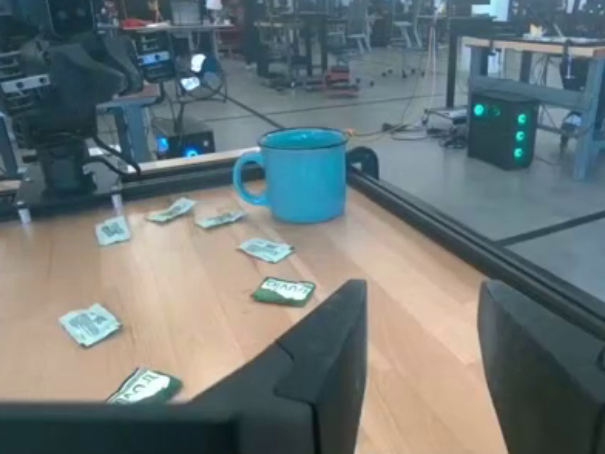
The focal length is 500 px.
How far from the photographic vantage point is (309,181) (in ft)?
1.979

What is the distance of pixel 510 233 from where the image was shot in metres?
2.492

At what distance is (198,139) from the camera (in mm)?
2843

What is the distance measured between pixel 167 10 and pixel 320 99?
1.583 meters

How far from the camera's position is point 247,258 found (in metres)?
0.546

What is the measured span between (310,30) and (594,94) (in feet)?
8.930

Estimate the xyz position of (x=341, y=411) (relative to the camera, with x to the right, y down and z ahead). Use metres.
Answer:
(0.006, 0.028, 0.076)

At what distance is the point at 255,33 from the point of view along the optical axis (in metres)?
4.914

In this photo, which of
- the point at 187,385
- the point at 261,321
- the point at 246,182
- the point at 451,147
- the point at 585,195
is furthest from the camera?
the point at 451,147

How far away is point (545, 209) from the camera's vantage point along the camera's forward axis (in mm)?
2746

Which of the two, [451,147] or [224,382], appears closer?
[224,382]

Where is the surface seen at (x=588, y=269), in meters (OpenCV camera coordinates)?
(1.310, 0.195, 2.136)

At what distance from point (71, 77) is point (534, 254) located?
7.376 ft

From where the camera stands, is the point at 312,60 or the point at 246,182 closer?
the point at 246,182

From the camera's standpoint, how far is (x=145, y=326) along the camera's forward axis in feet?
1.455

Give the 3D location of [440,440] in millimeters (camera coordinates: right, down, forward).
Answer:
(84, 130, 295)

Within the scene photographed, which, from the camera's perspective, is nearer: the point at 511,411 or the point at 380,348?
the point at 511,411

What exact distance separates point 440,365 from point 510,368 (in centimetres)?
29.2

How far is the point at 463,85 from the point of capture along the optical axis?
168.73 inches

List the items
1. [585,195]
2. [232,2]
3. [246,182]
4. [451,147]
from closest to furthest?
[246,182] < [585,195] < [451,147] < [232,2]

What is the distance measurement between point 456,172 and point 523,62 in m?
0.932

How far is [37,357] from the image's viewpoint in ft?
1.364

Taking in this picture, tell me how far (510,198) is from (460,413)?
287.8 cm
